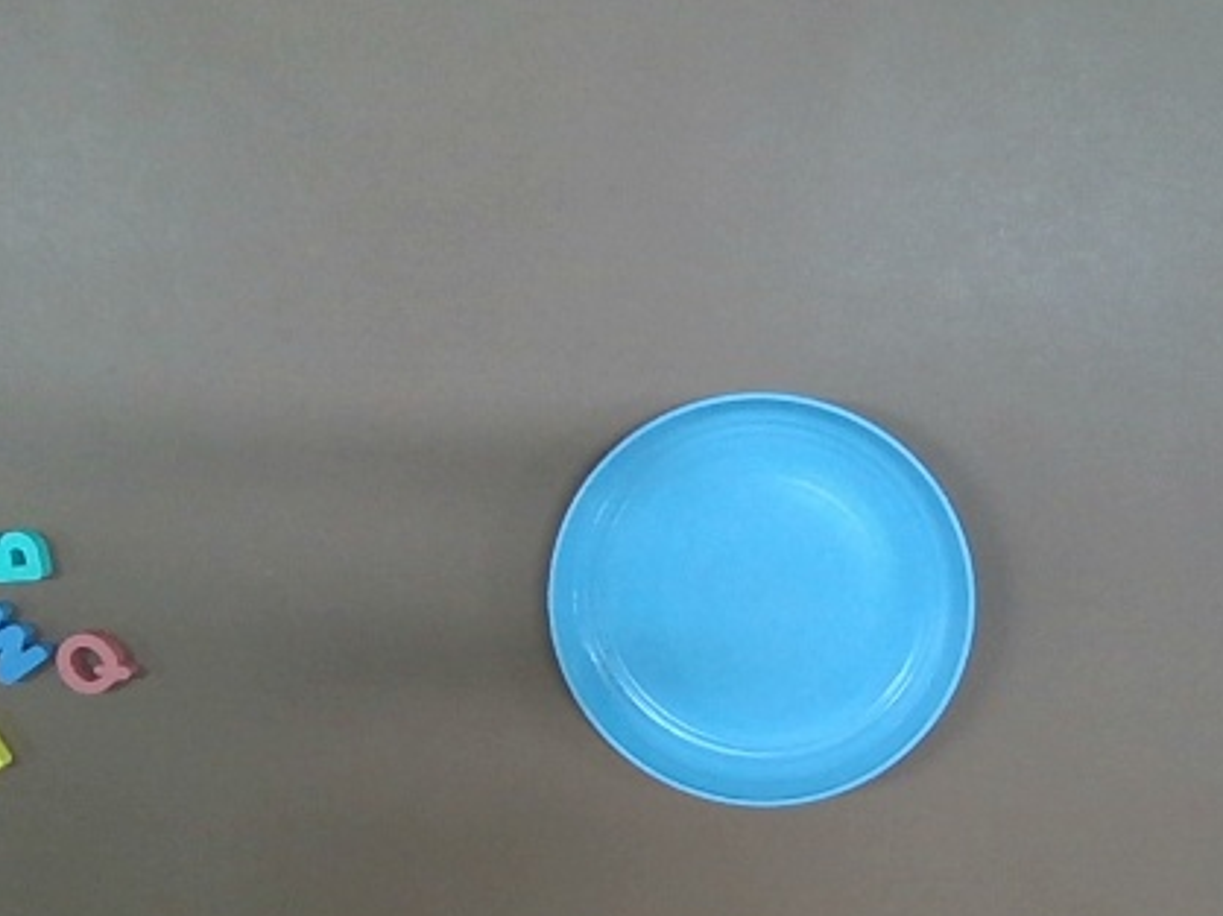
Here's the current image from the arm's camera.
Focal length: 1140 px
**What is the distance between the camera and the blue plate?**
About 544mm.

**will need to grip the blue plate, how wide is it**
About 198mm.

